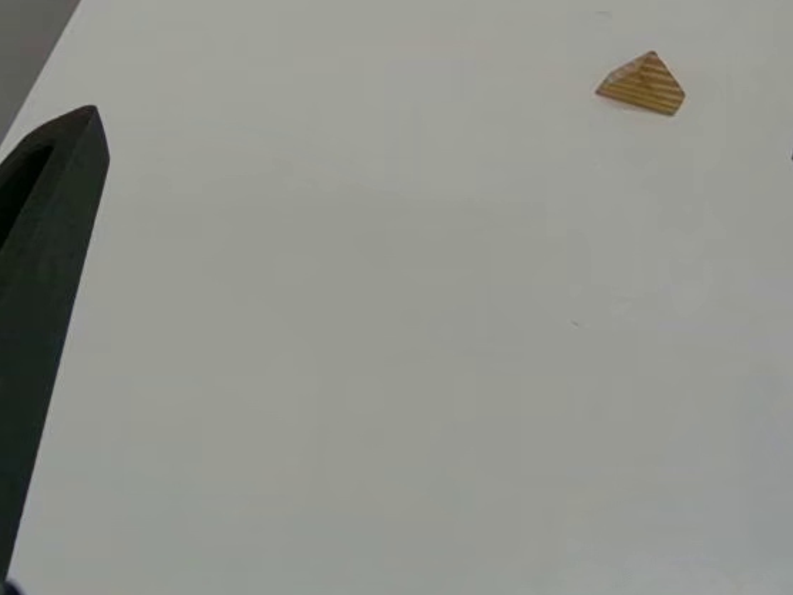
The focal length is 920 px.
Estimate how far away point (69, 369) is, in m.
0.40
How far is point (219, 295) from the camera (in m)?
0.43
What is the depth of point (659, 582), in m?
0.32
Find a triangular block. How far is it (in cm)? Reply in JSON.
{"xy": [641, 83], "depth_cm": 54.6}
